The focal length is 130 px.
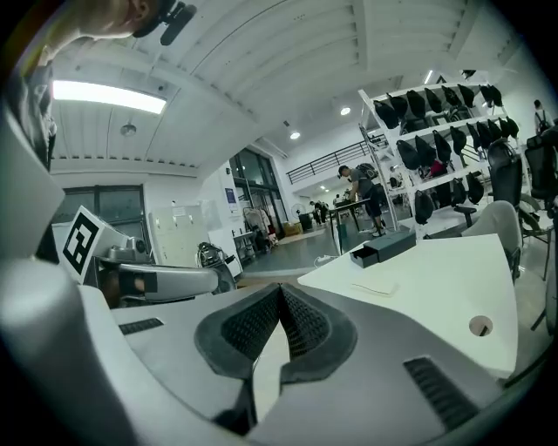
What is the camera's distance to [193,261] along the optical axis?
1.97 m

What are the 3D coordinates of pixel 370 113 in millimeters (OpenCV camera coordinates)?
(906, -1055, 960)

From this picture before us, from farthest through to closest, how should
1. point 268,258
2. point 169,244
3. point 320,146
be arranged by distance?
point 320,146 → point 268,258 → point 169,244

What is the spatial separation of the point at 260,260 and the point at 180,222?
6.727 ft

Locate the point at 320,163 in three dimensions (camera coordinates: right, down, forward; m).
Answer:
(1.925, -2.682, 5.961)

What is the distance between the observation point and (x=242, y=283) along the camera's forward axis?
2244mm

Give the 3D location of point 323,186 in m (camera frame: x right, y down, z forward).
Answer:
(2.055, -1.552, 6.127)

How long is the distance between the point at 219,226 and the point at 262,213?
1.70 m

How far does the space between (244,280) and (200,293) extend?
8.613 feet

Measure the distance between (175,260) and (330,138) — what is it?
288.58 inches

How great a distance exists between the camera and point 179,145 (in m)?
1.85

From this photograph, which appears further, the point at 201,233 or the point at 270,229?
the point at 270,229

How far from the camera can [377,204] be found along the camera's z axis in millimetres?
1938

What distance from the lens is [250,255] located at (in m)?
3.54

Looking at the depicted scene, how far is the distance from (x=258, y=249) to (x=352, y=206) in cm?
289.0

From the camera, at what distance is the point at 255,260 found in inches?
130.70

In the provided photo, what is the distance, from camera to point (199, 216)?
2303 mm

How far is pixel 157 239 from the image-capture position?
1567 millimetres

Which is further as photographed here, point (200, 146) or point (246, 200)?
point (246, 200)

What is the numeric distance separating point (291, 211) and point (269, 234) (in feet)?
6.99

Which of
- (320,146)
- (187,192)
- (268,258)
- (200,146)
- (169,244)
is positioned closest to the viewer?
(169,244)

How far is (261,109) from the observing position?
174.9cm

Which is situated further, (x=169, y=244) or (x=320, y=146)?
(x=320, y=146)
